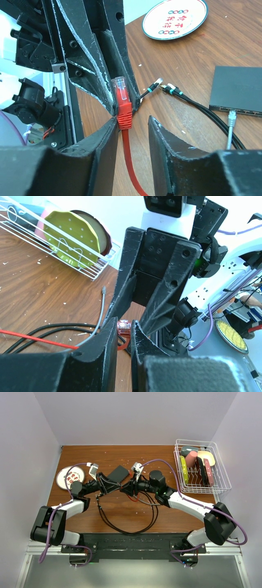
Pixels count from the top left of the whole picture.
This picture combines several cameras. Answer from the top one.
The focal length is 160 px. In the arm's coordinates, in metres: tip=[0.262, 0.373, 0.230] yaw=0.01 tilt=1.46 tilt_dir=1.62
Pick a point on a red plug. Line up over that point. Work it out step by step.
Red plug: at (122, 98)
Going straight down, the gripper lands at: (132, 119)
Offset right in the picture ~ 0.003 m
Offset up in the picture ~ 0.003 m
Picture right, in the arm's axes = (cos(yaw), sin(yaw)) = (cos(0.01), sin(0.01)) = (1.000, 0.010)
Picture up, in the arm's axes = (-sin(yaw), cos(yaw)) = (-0.010, 1.000)
Move = offset right * picture right + offset up * picture up = 0.003 * (1.000, 0.010) + 0.003 * (-0.010, 1.000) = (0.003, 0.003) m
New position = tip + move = (0.262, 0.373) + (0.003, 0.003) = (0.265, 0.376) m
Length of the move = sqrt(0.003**2 + 0.003**2) = 0.004 m
Lined up to begin with (within 0.02 m)? 0.004 < 0.02, so yes
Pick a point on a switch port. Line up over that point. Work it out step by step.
Switch port: at (250, 112)
Going straight down, the gripper lands at: (132, 119)
Offset right in the picture ~ 0.163 m
Offset up in the picture ~ 0.079 m
Picture right, in the arm's axes = (cos(yaw), sin(yaw)) = (cos(0.01), sin(0.01)) = (1.000, 0.010)
Picture up, in the arm's axes = (-sin(yaw), cos(yaw)) = (-0.010, 1.000)
Move = offset right * picture right + offset up * picture up = 0.163 * (1.000, 0.010) + 0.079 * (-0.010, 1.000) = (0.162, 0.081) m
New position = tip + move = (0.262, 0.373) + (0.162, 0.081) = (0.424, 0.454) m
Length of the move = sqrt(0.162**2 + 0.081**2) = 0.181 m
Lined up to begin with (within 0.02 m)? 0.181 >= 0.02, so no
